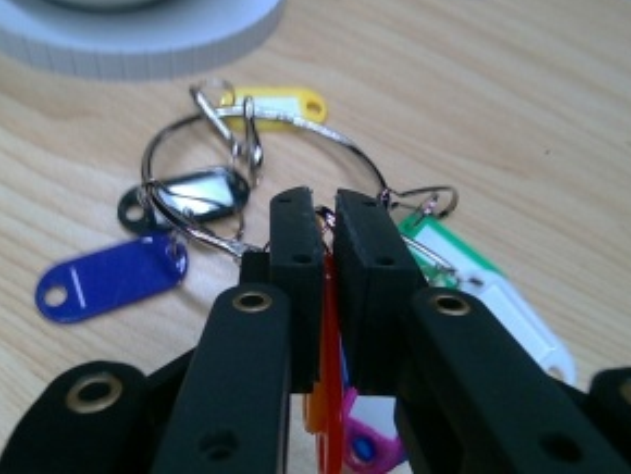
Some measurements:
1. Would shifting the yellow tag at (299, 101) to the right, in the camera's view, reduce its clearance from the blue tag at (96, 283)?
No.
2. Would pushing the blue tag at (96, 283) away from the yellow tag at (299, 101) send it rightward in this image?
No.
